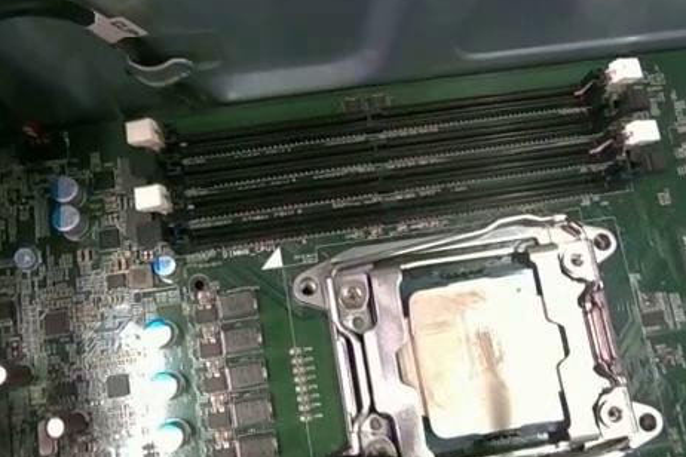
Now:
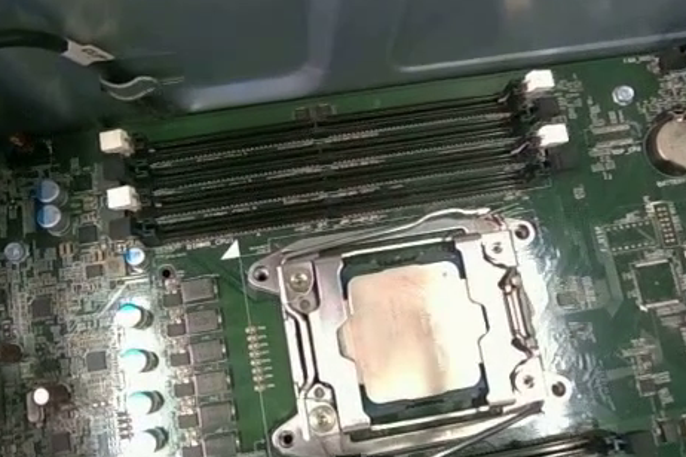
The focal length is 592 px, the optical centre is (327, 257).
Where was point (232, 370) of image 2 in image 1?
[274, 397]
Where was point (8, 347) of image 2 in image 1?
[16, 369]
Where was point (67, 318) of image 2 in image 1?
[85, 335]
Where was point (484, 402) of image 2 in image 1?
[565, 437]
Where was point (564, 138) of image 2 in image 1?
[656, 136]
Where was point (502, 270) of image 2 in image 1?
[582, 285]
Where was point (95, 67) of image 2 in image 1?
[123, 45]
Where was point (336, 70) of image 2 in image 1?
[394, 57]
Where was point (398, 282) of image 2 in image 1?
[466, 298]
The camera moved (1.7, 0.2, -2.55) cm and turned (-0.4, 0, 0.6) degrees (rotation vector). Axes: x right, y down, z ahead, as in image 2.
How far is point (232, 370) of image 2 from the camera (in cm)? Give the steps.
Match in image 1: (274, 397)
Lens distortion: small
Corrected for the turn = (274, 397) rotated by (0.4, 0, -0.6) degrees = (276, 393)
Disparity in x = 276 - 232 = 44 px
Pixels from centre = 276 - 327 = -51 px
Depth = (focal length · move right - pixels from centre · move ahead) / disparity = (592 · 1.7 - (-51) · (-2.55)) / 44 = (1006.4 - 130.05) / 44 = 876.35 / 44 = 19.9 cm
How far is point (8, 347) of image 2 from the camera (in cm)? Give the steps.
Match in image 1: (16, 369)
Lens distortion: small
Corrected for the turn = (16, 369) rotated by (0.4, 0, -0.6) degrees = (18, 368)
Disparity in y = 368 - 347 = 21 px
Pixels from centre = 368 - 257 = 111 px
Depth = (focal length · move down - pixels from centre · move ahead) / disparity = (592 · 0.2 - 111 · (-2.55)) / 21 = (118.4 - (-283.05)) / 21 = 401.45 / 21 = 19.1 cm
